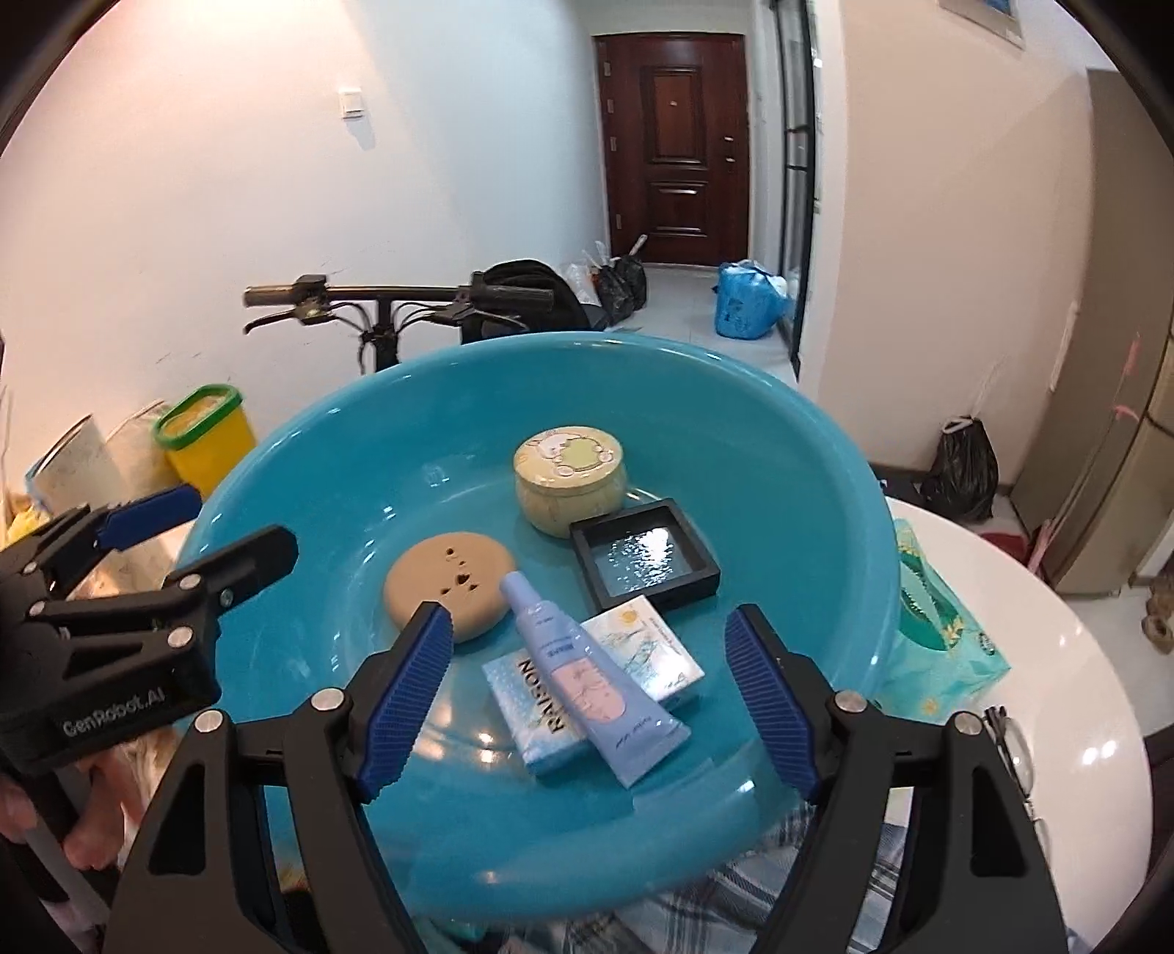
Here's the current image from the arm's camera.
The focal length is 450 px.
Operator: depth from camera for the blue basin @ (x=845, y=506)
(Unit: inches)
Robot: Close to 6.5 inches.
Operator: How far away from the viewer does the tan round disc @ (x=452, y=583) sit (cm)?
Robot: I'd say 24.3 centimetres.
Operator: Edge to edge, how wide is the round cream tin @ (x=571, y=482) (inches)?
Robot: About 2.7 inches.
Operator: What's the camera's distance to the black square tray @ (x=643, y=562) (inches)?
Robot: I'd estimate 9.6 inches.
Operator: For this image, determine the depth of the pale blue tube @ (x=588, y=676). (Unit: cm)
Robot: Approximately 17.5 centimetres.
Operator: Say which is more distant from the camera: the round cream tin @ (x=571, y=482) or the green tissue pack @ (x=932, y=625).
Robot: The farther one is the round cream tin.
